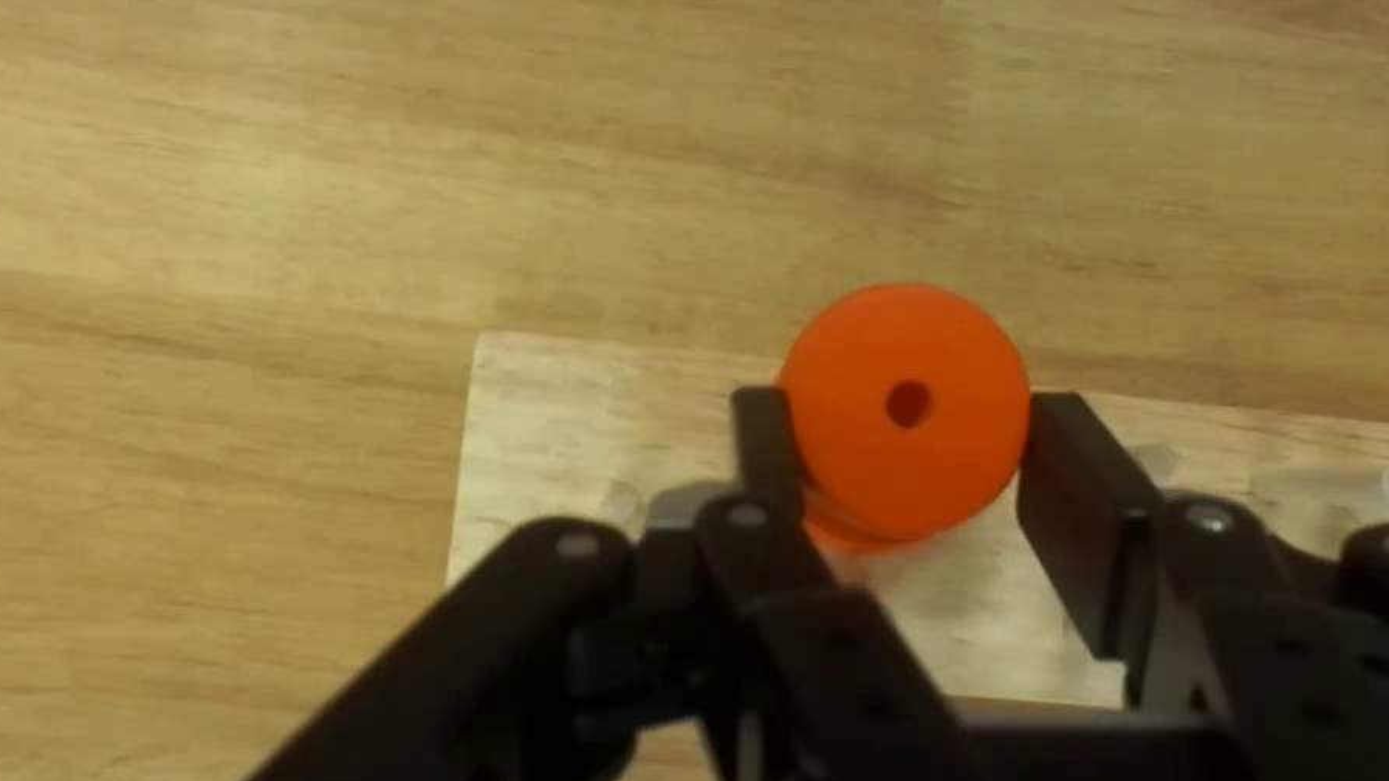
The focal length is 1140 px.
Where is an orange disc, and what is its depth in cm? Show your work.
Location: (905, 386)
Edges: (882, 287), (935, 532)
Span in the image = sqrt((935 - 882)**2 + (532 - 287)**2) = 251 px
Actual span ~ 3.5 cm
Distance = focal length * actual span / span in the image = 1140 * 3.5 / 251 = 15.9 cm
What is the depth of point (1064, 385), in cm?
21.2
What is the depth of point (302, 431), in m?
0.198
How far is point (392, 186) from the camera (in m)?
0.206
